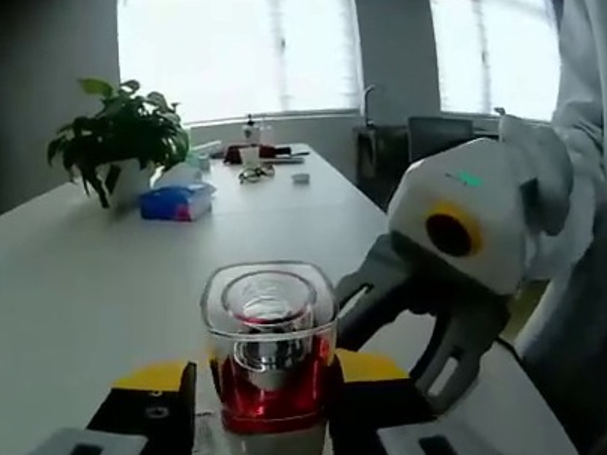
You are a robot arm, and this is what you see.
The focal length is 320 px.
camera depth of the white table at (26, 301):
32.1 centimeters
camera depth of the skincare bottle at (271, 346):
7.8 centimeters
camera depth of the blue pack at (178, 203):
62.0 centimeters
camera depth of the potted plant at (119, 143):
64.9 centimeters
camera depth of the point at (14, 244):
50.5 centimeters
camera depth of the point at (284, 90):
220.6 centimeters
